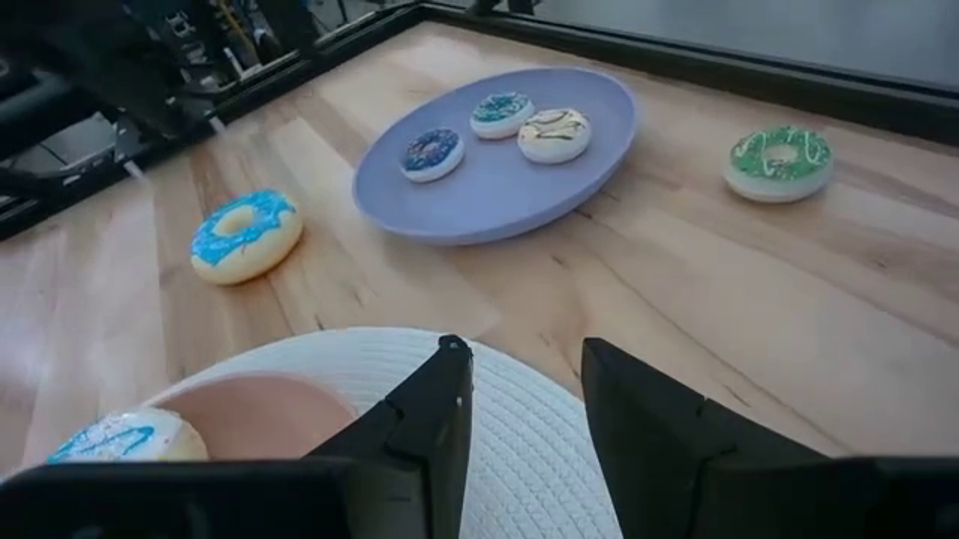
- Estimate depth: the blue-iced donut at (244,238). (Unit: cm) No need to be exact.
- 33 centimetres
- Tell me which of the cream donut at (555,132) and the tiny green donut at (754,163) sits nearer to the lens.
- the tiny green donut
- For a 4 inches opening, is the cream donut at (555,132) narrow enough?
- yes
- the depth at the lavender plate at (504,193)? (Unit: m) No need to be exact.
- 0.32 metres
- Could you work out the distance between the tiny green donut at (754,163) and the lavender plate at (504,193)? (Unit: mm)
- 146 millimetres
